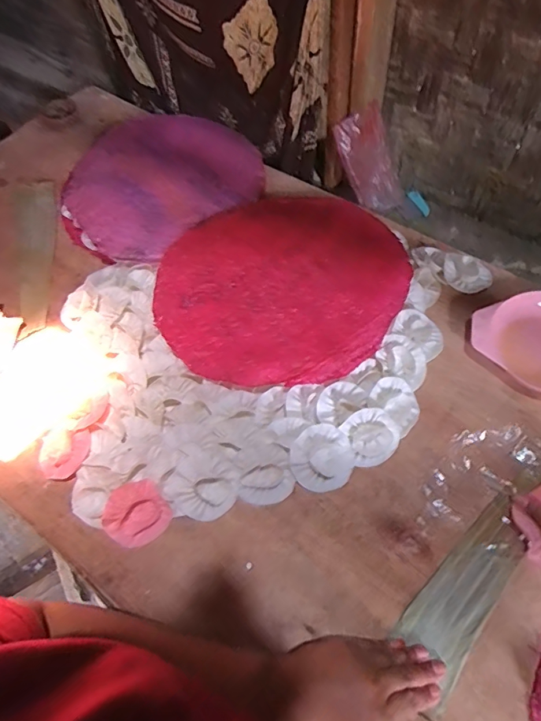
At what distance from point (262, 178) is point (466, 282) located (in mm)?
370

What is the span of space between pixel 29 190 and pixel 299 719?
823mm

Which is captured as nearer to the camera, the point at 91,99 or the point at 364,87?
the point at 364,87

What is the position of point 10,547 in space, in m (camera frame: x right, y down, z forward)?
(-0.785, 0.565, 1.371)

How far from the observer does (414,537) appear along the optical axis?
0.483 m

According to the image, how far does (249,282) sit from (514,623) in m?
0.478

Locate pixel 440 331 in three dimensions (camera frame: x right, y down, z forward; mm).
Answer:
(227, -39, 606)

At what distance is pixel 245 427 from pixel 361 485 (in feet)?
0.486

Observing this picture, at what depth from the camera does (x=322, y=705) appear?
0.361 metres

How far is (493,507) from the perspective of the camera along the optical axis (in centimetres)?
49.7

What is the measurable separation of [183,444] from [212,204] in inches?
15.12

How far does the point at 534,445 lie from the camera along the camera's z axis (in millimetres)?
498

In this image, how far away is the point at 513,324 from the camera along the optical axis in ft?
1.937

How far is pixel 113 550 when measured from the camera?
1.605ft

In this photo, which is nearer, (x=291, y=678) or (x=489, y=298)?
(x=291, y=678)

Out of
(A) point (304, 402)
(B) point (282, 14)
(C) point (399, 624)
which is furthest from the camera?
(B) point (282, 14)

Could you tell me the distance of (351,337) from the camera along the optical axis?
0.562 m

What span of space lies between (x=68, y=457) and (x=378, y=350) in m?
0.393

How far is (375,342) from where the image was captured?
22.10 inches

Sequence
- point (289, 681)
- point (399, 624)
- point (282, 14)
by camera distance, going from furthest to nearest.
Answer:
point (282, 14) > point (399, 624) > point (289, 681)

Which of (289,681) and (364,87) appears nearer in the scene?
(289,681)

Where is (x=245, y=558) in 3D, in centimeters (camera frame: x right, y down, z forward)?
(-2.6, 20.8, 47.7)

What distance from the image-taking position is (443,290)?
0.638 metres
